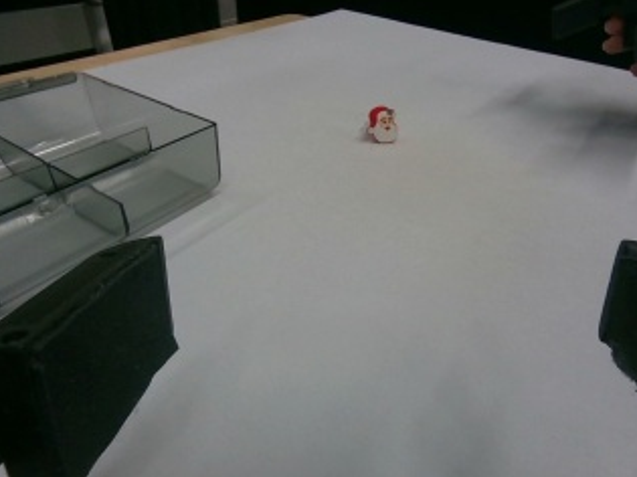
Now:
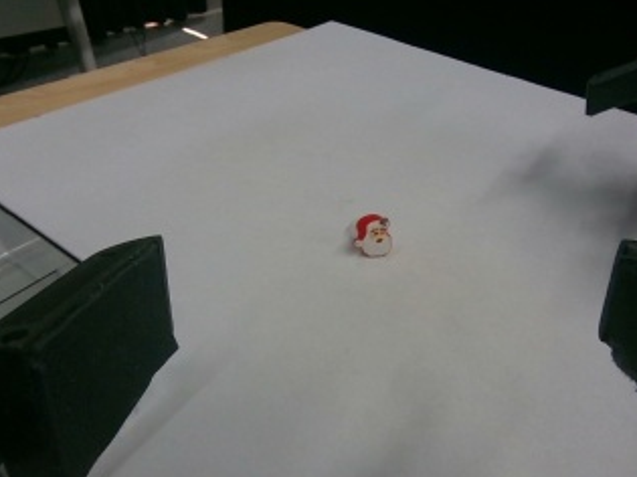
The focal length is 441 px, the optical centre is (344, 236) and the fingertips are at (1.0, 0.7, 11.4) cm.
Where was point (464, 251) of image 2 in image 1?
[457, 143]
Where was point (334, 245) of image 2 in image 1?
[350, 137]
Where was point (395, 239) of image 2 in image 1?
[400, 135]
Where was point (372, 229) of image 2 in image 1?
[382, 118]
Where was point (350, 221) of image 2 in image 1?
[363, 114]
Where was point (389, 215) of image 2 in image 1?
[394, 108]
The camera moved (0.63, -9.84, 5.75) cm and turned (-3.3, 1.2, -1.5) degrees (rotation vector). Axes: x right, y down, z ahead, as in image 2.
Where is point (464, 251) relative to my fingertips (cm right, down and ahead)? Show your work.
Match in image 1: (457, 143)
Lens distortion: small
Without the rotation = (457, 143) rotated by (3.3, -1.2, 1.5) degrees = (451, 120)
Disparity in y = 120 − 251 = -131 px
Pixels from centre = 120 − 236 = -116 px
Depth = (focal length × move down − pixels from centre × move ahead) ÷ disparity = (441 × (-9.84) − (-116) × 5.75) ÷ (-131) = (-4339.44 − (-667)) ÷ (-131) = -3672.44 ÷ (-131) = 28.0 cm
Right of the camera = (x − centre x) × depth ÷ focal length = (464 − 344) × 28.0 ÷ 441 = 7.6 cm
Down from the camera = (y − centre y) × depth ÷ focal length = (251 − 236) × 28.0 ÷ 441 = 1.0 cm
Offset = (right, down, depth) − fingertips = (7.6, 1.0, 28.0) − (1.0, 0.7, 11.4) = (6.6, 0.3, 16.6) cm
Would the fingertips close on that exact spot? no
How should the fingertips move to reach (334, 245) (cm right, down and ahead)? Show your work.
Match in image 1: (350, 137)
Lens distortion: small
Without the rotation = (350, 137) rotated by (3.3, -1.2, 1.5) degrees = (344, 110)
Disparity in y = 110 − 245 = -135 px
Pixels from centre = 110 − 236 = -126 px
Depth = (focal length × move down − pixels from centre × move ahead) ÷ disparity = (441 × (-9.84) − (-126) × 5.75) ÷ (-135) = (-4339.44 − (-724.5)) ÷ (-135) = -3614.94 ÷ (-135) = 26.8 cm
Right of the camera = (x − centre x) × depth ÷ focal length = (334 − 344) × 26.8 ÷ 441 = -0.6 cm
Down from the camera = (y − centre y) × depth ÷ focal length = (245 − 236) × 26.8 ÷ 441 = 0.5 cm
Offset = (right, down, depth) − fingertips = (-0.6, 0.5, 26.8) − (1.0, 0.7, 11.4) = (-1.6, -0.2, 15.4) cm
Would the fingertips close on that exact spot? no
